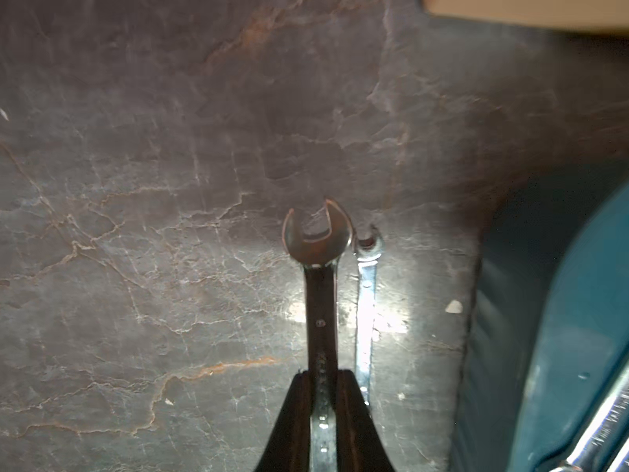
[request] how far is the thin wrench at x=366, y=306 off the gripper centerline, left or right (inches)?
[reply] 1.0 inches to the right
[request] how far do the fingers have to go forward to get to the thin wrench at x=366, y=306
(Unit: inches)
[reply] 2.2 inches
